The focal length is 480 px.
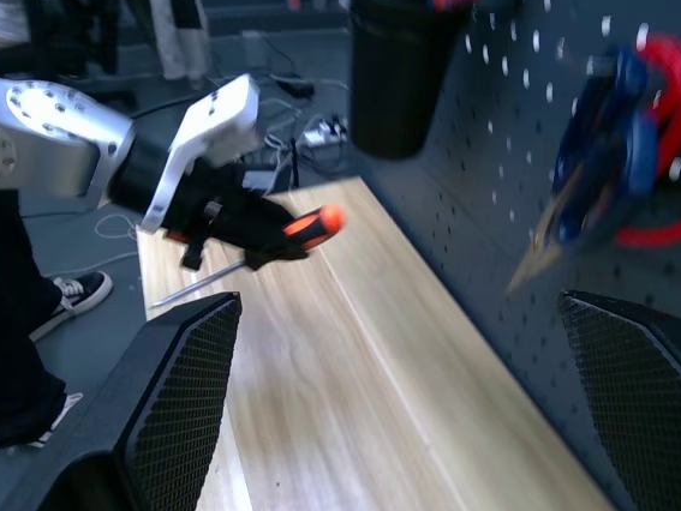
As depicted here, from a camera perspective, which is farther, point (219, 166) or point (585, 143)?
point (219, 166)

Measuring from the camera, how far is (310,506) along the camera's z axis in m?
0.324

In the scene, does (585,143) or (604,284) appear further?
(604,284)

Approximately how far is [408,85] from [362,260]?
0.241 meters

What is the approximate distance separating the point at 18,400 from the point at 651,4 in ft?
3.786

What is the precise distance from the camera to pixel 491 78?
0.330m

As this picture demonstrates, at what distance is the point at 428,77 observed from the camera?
0.981 feet

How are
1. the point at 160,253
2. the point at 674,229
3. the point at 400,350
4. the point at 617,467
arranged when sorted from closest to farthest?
the point at 617,467, the point at 674,229, the point at 400,350, the point at 160,253

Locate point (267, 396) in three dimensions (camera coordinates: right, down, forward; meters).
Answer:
(-0.060, 0.116, 0.389)

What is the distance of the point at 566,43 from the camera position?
261 millimetres

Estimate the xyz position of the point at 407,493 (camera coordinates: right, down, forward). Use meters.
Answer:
(0.048, 0.168, 0.328)

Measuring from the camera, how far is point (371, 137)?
0.339 metres

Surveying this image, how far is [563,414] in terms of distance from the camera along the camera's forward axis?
34.6 centimetres

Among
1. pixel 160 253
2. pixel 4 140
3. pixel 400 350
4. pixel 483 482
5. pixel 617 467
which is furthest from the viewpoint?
pixel 160 253

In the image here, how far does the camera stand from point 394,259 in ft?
1.678

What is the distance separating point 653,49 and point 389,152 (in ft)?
0.593

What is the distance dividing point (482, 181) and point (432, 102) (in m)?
0.087

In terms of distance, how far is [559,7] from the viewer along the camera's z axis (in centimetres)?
26.0

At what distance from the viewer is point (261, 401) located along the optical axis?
38.5 centimetres

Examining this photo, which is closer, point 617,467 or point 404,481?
point 617,467

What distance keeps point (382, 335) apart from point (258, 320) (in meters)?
0.118

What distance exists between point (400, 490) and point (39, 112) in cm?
32.8

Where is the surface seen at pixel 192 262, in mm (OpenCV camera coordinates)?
(-98, 4, 316)
